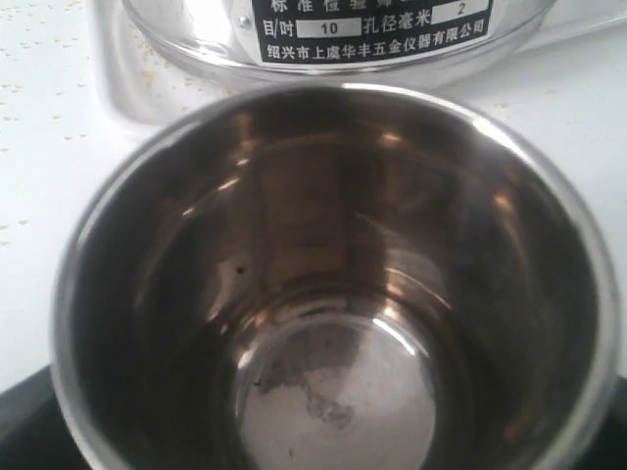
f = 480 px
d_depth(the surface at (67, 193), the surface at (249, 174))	3 inches
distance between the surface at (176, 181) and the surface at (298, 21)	4 inches
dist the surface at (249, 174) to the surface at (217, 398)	2 inches
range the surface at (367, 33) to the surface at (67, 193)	5 inches
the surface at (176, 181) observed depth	3 inches
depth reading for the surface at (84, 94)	8 inches
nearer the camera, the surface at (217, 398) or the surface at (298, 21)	The surface at (217, 398)
